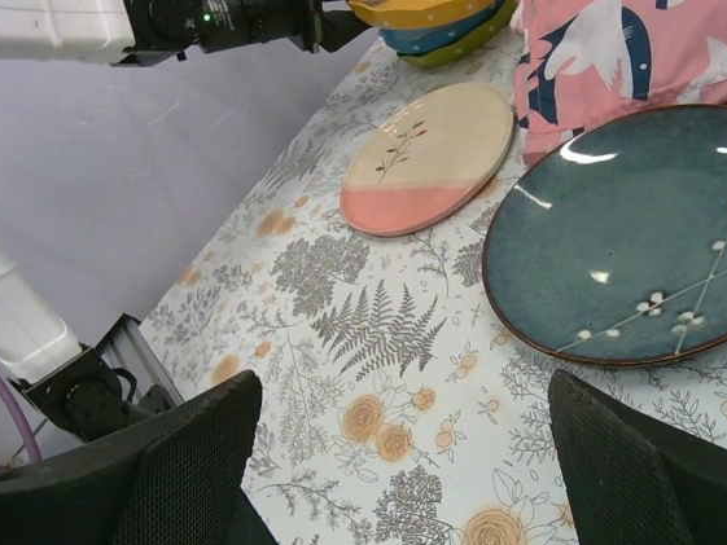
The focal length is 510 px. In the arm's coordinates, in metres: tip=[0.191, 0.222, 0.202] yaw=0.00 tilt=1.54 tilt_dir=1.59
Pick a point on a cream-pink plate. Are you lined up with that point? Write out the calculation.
Cream-pink plate: pixel (423, 165)
Going straight down, the gripper lands at: (591, 534)
Offset right in the image ≈ -0.090 m
Offset up in the image ≈ 0.377 m
Image right, in the arm's axes = (cos(yaw), sin(yaw)) = (cos(0.00), sin(0.00)) = (1.000, 0.000)
Image up, in the arm's axes = (-sin(yaw), cos(yaw)) = (0.000, 1.000)
Move = offset right × image right + offset up × image up = -0.090 × (1.000, 0.000) + 0.377 × (0.000, 1.000) = (-0.090, 0.377) m
New position = tip + move = (0.191, 0.222) + (-0.090, 0.377) = (0.101, 0.599) m
Length of the move = √((-0.090)² + 0.377²) = 0.388 m
Lined up (within 0.02 m)? 0.388 ≥ 0.02, so no
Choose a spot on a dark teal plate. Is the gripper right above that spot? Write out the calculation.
Dark teal plate: pixel (661, 232)
Going straight down, the gripper lands at: (591, 534)
Offset right in the image ≈ 0.089 m
Offset up in the image ≈ 0.177 m
Image right, in the arm's axes = (cos(yaw), sin(yaw)) = (cos(0.00), sin(0.00)) = (1.000, 0.000)
Image up, in the arm's axes = (-sin(yaw), cos(yaw)) = (0.000, 1.000)
Move = offset right × image right + offset up × image up = 0.089 × (1.000, 0.000) + 0.177 × (0.000, 1.000) = (0.089, 0.177) m
New position = tip + move = (0.191, 0.222) + (0.089, 0.177) = (0.280, 0.399) m
Length of the move = √(0.089² + 0.177²) = 0.198 m
Lined up (within 0.02 m)? 0.198 ≥ 0.02, so no
